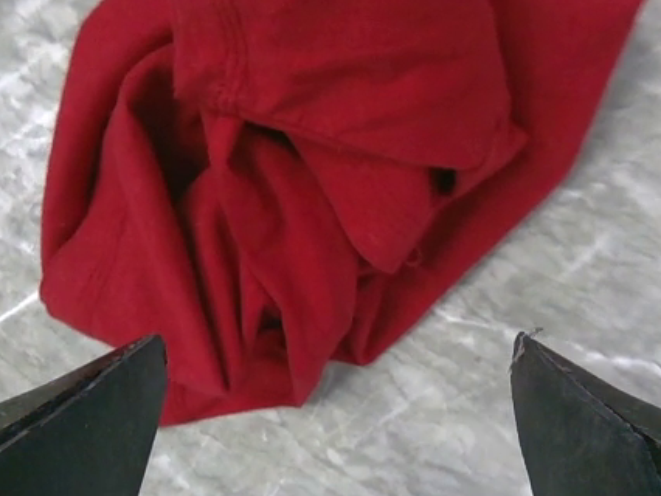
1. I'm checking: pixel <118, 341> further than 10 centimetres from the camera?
Yep.
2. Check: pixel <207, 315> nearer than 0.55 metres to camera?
Yep.
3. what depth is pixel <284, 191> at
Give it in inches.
8.8 inches.
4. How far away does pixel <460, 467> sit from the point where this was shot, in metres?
0.274 metres.
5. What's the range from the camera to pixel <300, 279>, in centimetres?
23.2 centimetres.
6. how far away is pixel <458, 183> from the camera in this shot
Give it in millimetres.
221 millimetres.
